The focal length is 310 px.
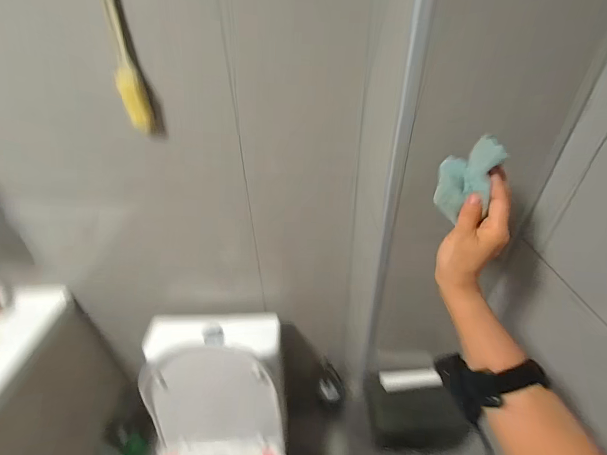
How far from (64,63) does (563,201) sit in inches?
41.16

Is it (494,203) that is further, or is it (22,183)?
(22,183)

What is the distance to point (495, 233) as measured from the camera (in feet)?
1.085

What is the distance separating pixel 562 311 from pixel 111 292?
117.3 centimetres

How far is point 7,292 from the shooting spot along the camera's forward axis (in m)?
0.870

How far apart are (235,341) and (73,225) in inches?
22.70

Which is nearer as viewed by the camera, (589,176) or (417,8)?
(417,8)

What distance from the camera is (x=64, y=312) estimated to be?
0.906 meters

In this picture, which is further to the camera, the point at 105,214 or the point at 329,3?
the point at 105,214

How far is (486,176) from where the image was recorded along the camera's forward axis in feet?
1.132

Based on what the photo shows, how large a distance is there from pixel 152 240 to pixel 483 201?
0.973m

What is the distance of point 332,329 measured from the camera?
3.668ft

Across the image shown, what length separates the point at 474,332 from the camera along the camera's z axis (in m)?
0.331

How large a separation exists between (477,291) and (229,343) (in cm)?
67.5

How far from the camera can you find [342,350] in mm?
1106

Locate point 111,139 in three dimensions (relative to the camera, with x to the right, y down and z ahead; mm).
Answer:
(-554, -255, 886)

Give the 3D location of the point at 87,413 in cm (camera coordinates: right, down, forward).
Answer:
(-74.0, 63.7, 104.8)

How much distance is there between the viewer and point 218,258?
938 millimetres

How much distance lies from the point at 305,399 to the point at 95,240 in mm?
918

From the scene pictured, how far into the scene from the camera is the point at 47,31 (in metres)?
0.686

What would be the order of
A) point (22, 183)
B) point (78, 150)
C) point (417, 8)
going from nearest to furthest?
point (417, 8), point (22, 183), point (78, 150)

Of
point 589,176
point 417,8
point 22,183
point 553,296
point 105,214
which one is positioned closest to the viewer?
point 417,8

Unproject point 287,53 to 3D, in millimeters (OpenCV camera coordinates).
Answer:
(-29, -325, 571)
